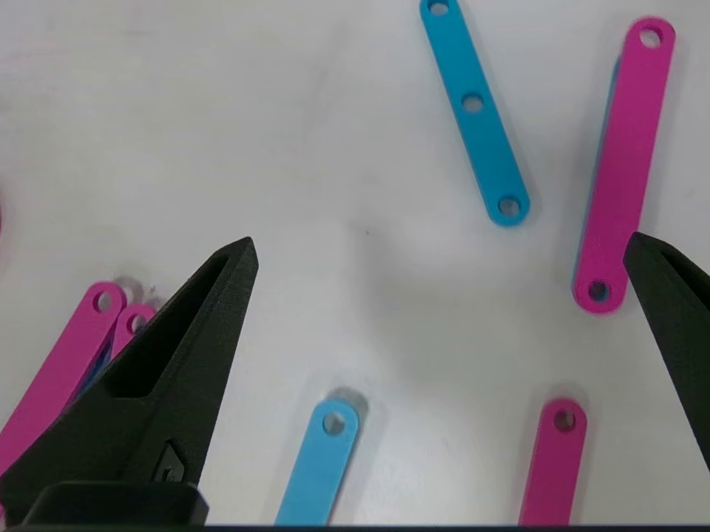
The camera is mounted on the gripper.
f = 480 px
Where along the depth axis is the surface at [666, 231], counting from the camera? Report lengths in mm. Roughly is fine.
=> 192
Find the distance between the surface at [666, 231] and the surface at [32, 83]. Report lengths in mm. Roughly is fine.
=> 319
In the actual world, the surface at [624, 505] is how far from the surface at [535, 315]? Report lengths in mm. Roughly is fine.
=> 83
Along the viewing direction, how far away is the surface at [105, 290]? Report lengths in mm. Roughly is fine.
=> 227
